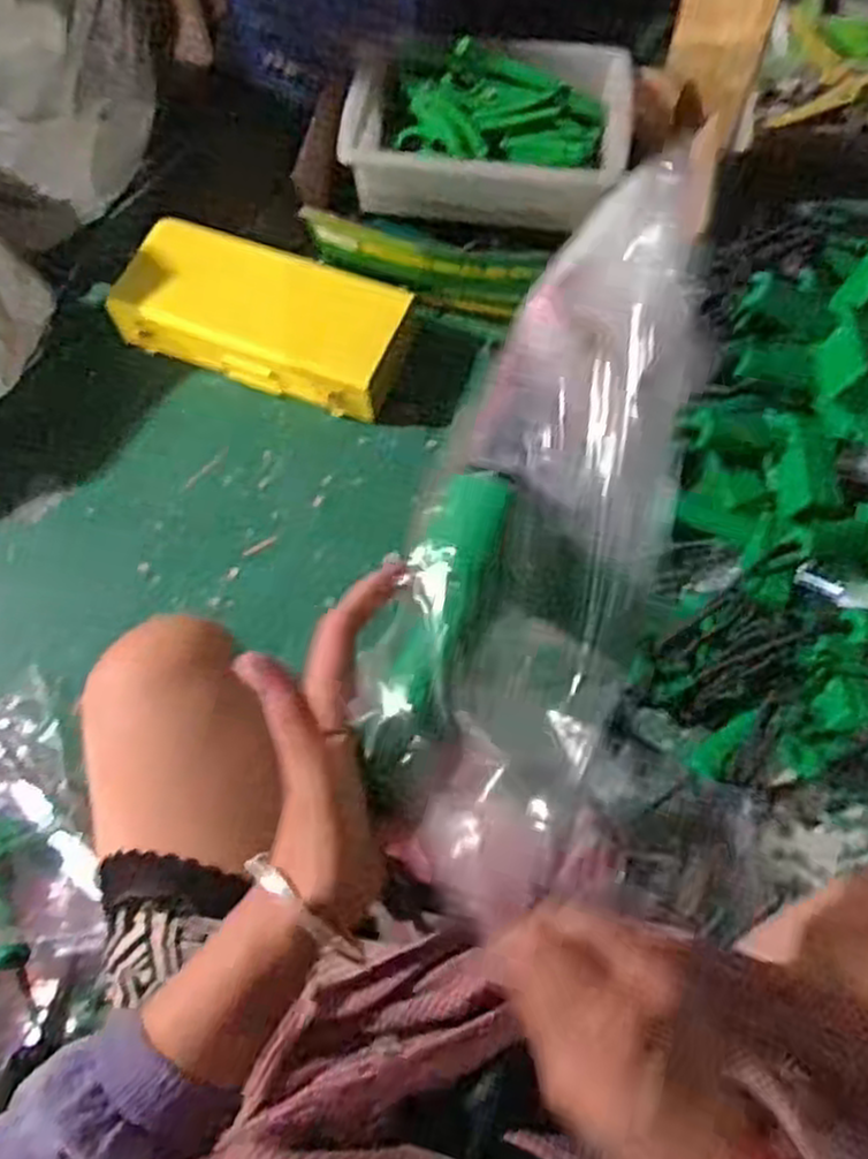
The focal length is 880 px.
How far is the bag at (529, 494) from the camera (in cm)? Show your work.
Edge pixels: (631, 172), (499, 929)
True span ≈ 35.4 cm
Span in the image = √((631 − 499)² + (929 − 172)²) = 768 px
Distance = focal length × true span ÷ span in the image = 880 × 35.4 ÷ 768 = 40.6 cm
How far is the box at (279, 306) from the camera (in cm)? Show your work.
Edge pixels: (120, 276), (398, 363)
True span ≈ 36.8 cm
Span in the image = √((398 − 120)² + (363 − 276)²) = 291 px
Distance = focal length × true span ÷ span in the image = 880 × 36.8 ÷ 291 = 111.3 cm
